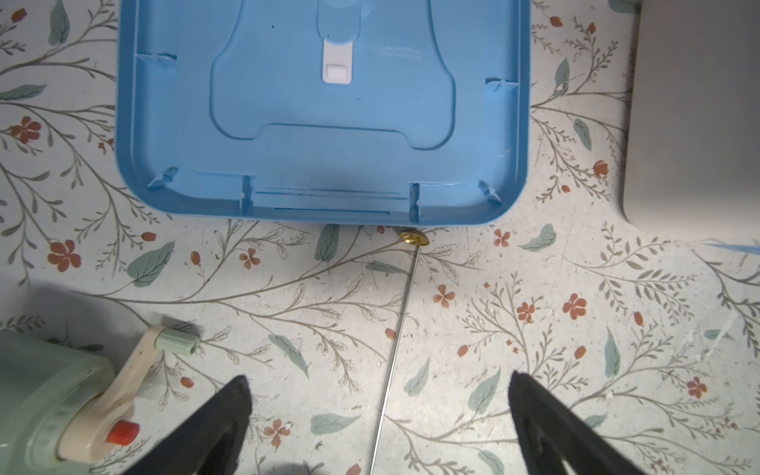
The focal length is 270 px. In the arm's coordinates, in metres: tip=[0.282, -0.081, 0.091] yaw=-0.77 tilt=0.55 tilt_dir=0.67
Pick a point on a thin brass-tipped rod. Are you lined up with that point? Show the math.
Thin brass-tipped rod: at (404, 314)
Going straight down, the gripper lands at: (368, 331)
Error right in the picture ≈ 0.023 m
Error up in the picture ≈ 0.010 m
Picture right, in the arm's axes = (cos(yaw), sin(yaw)) = (cos(-0.77), sin(-0.77)) = (0.718, -0.696)
Picture up, in the arm's axes = (-sin(yaw), cos(yaw)) = (0.696, 0.718)
Move = error right * picture right + error up * picture up = 0.023 * (0.718, -0.696) + 0.010 * (0.696, 0.718) = (0.023, -0.009) m
Target = tip + move = (0.282, -0.081) + (0.023, -0.009) = (0.305, -0.090) m
Distance to move = sqrt(0.023^2 + (-0.009)^2) = 0.025 m
Lined up (within 0.02 m)? 0.025 >= 0.02, so no
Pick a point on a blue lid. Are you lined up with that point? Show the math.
Blue lid: at (329, 123)
Going straight down, the gripper lands at: (368, 331)
Error right in the picture ≈ -0.025 m
Error up in the picture ≈ 0.126 m
Picture right, in the arm's axes = (cos(yaw), sin(yaw)) = (cos(-0.77), sin(-0.77)) = (0.718, -0.696)
Picture up, in the arm's axes = (-sin(yaw), cos(yaw)) = (0.696, 0.718)
Move = error right * picture right + error up * picture up = -0.025 * (0.718, -0.696) + 0.126 * (0.696, 0.718) = (0.070, 0.108) m
Target = tip + move = (0.282, -0.081) + (0.070, 0.108) = (0.352, 0.027) m
Distance to move = sqrt(0.070^2 + 0.108^2) = 0.129 m
Lined up (within 0.02 m)? 0.129 >= 0.02, so no
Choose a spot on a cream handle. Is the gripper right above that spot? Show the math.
Cream handle: at (87, 429)
Going straight down, the gripper lands at: (368, 331)
Error right in the picture ≈ -0.134 m
Error up in the picture ≈ -0.030 m
Picture right, in the arm's axes = (cos(yaw), sin(yaw)) = (cos(-0.77), sin(-0.77)) = (0.718, -0.696)
Picture up, in the arm's axes = (-sin(yaw), cos(yaw)) = (0.696, 0.718)
Move = error right * picture right + error up * picture up = -0.134 * (0.718, -0.696) + (-0.030) * (0.696, 0.718) = (-0.117, 0.072) m
Target = tip + move = (0.282, -0.081) + (-0.117, 0.072) = (0.165, -0.009) m
Distance to move = sqrt((-0.117)^2 + 0.072^2) = 0.137 m
Lined up (within 0.02 m)? 0.137 >= 0.02, so no
